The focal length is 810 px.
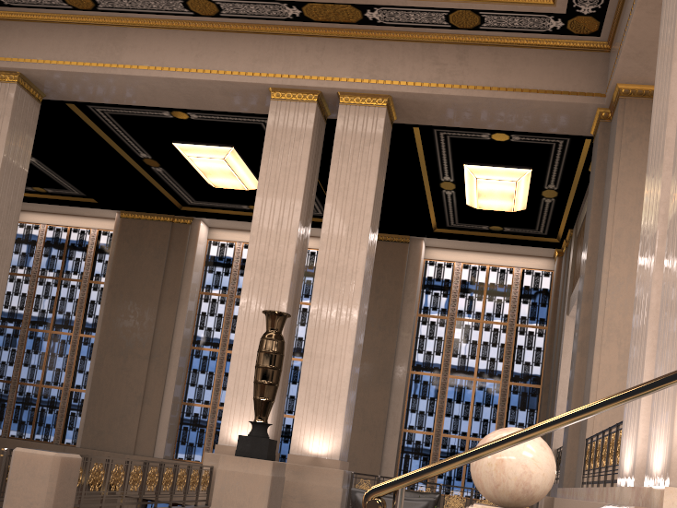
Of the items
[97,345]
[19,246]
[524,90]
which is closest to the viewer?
[524,90]

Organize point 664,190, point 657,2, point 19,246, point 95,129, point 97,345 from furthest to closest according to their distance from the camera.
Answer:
point 19,246 → point 97,345 → point 95,129 → point 657,2 → point 664,190

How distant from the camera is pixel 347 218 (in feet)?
38.6

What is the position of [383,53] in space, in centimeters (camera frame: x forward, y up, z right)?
(1218, 282, 66)

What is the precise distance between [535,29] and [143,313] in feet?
37.4

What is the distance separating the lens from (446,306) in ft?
61.1

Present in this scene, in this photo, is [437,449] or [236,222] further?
[236,222]

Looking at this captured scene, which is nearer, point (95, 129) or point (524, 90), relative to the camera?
point (524, 90)

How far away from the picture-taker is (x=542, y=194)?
50.3 feet

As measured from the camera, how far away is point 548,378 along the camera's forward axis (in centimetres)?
1709

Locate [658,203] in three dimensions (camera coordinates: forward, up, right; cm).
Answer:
(566, 35, 222)

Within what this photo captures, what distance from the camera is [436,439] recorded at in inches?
700

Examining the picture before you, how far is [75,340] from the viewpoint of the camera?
20.0 meters

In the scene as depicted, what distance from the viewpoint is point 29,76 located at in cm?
1343

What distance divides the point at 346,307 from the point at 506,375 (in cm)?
772

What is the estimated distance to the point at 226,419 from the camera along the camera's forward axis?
1124cm

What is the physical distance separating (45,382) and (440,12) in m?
13.4

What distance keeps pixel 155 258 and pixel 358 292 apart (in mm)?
9282

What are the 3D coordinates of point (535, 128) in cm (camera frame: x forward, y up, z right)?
(1240, 185, 295)

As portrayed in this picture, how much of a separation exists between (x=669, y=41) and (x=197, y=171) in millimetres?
11843

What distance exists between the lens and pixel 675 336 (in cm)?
449

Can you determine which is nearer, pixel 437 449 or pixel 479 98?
pixel 479 98

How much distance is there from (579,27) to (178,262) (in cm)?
1115
